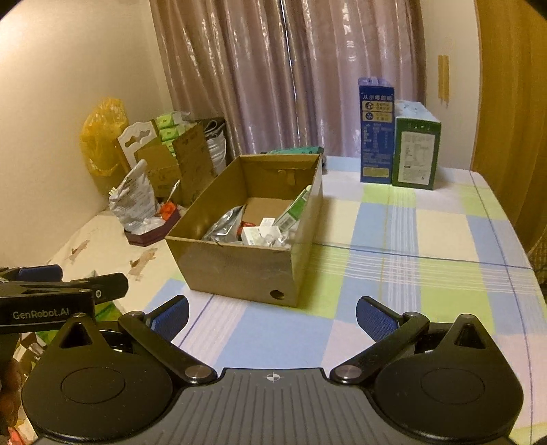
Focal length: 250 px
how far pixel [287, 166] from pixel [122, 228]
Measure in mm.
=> about 1058 millimeters
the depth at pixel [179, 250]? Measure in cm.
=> about 38.8 centimeters
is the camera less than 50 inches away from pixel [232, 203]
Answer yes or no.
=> yes
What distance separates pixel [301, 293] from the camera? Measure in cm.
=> about 42.5 centimeters
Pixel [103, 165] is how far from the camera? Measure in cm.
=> about 125.1 centimeters
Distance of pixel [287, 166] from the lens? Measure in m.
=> about 0.596 meters
